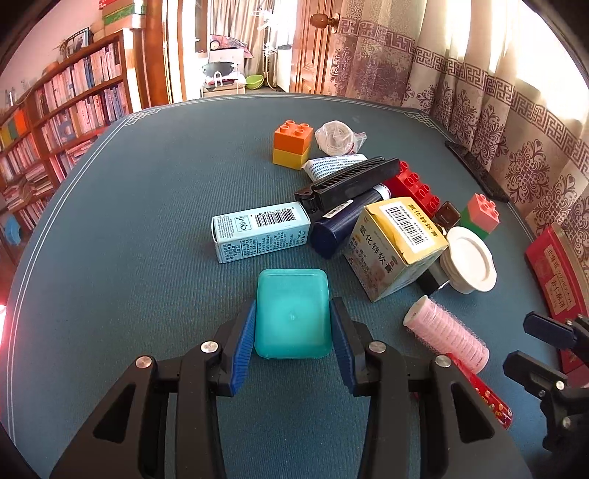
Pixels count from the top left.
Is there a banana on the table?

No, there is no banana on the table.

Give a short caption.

Gripper amid tabletop clutter

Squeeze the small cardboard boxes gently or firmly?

Gently

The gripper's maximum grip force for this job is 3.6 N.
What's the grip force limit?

The grip force limit is 3.6 N.

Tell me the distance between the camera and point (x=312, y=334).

Around 10.8 cm.

